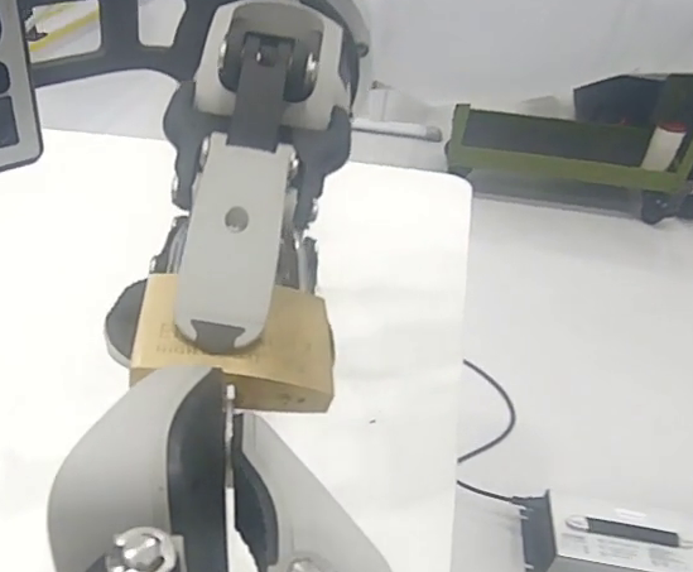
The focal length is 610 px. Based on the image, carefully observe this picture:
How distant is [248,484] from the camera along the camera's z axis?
10.8cm

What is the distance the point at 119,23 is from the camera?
229mm

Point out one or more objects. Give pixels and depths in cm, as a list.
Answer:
- key [231,395]: 12.9 cm

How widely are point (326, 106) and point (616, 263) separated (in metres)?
1.895

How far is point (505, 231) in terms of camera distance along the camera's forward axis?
199.6 centimetres

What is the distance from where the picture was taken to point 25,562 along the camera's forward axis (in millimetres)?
273

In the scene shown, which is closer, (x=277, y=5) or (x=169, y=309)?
(x=169, y=309)

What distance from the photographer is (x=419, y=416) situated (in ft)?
1.317

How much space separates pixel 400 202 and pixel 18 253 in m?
0.368

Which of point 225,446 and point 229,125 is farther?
point 229,125

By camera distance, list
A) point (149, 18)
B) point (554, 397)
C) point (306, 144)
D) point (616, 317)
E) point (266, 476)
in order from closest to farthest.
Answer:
point (266, 476)
point (306, 144)
point (149, 18)
point (554, 397)
point (616, 317)

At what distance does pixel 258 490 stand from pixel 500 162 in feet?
7.356

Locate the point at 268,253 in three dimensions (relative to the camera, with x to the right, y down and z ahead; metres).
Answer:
(-0.017, -0.007, 0.136)

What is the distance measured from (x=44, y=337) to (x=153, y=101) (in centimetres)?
242.4

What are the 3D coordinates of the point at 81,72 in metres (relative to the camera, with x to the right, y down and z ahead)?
(-0.096, -0.078, 0.225)

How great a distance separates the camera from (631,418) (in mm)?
1354

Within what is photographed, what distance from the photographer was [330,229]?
0.590 meters

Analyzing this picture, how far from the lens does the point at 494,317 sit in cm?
161.7
